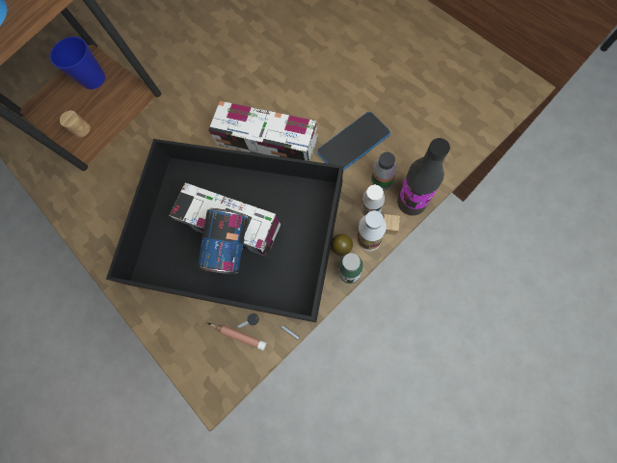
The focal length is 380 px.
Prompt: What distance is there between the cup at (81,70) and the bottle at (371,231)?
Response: ~0.740 m

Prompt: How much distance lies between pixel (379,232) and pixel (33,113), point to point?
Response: Best guess: 0.872 m.

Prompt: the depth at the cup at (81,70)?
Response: I'd say 0.851 m.

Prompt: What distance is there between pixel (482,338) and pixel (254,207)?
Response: About 1.036 m apart.

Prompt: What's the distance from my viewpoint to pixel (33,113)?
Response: 0.913 m, roughly.

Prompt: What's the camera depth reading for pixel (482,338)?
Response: 1.346 m.

